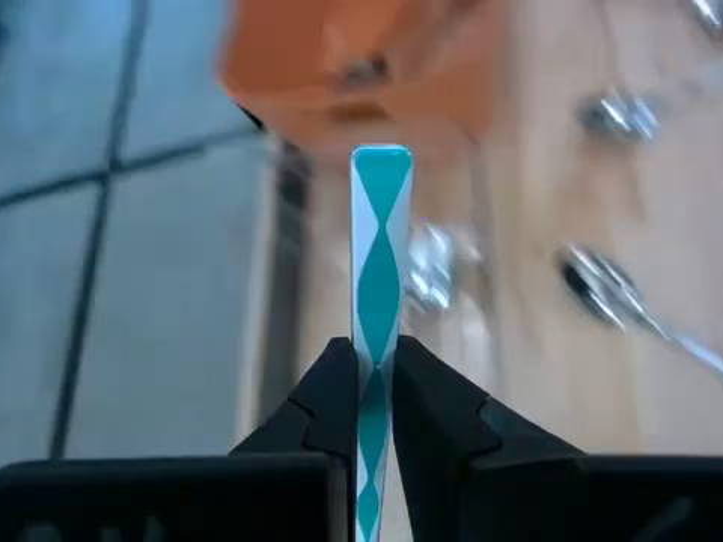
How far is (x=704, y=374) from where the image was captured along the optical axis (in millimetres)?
280

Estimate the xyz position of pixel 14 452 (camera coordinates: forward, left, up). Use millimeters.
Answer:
(1555, 1177, -616)

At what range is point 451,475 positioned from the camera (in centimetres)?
6.1

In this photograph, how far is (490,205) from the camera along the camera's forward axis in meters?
0.358

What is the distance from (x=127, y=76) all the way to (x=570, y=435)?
7.306 ft

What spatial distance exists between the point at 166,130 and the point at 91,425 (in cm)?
106.5

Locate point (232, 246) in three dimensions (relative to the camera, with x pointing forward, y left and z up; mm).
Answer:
(1493, 401, 77)

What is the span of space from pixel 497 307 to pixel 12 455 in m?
1.862

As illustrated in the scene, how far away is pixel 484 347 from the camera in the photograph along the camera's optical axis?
32.6 centimetres

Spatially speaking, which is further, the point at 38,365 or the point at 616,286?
the point at 38,365

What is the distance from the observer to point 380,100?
0.294m

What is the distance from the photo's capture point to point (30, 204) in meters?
1.971

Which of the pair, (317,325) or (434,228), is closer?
(434,228)

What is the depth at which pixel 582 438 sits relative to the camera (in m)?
0.290

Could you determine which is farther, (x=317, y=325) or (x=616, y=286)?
(x=317, y=325)

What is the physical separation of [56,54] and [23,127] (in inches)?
16.08

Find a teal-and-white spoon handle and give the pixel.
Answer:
(378, 240)

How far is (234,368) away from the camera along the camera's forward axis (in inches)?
53.30
